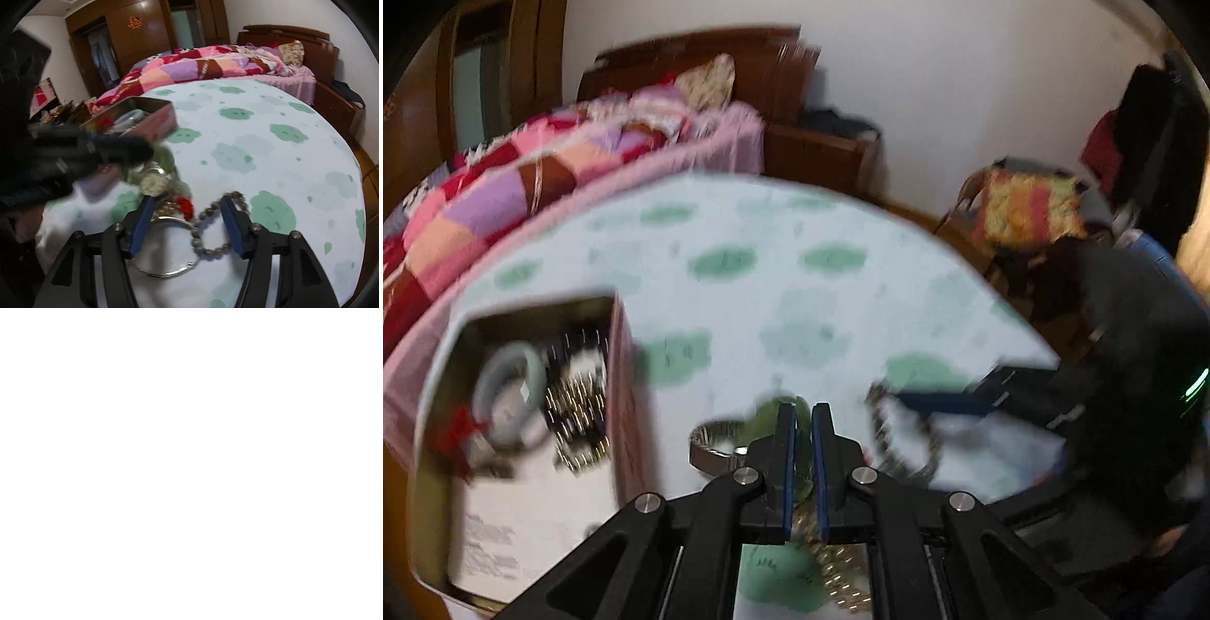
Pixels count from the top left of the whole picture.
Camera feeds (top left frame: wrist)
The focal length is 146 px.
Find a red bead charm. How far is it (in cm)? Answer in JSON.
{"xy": [185, 204], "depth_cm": 13.1}
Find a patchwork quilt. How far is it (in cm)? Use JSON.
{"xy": [201, 66], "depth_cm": 82.6}
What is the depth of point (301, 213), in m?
0.106
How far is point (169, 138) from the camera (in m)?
0.237
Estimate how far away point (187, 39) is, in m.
2.806
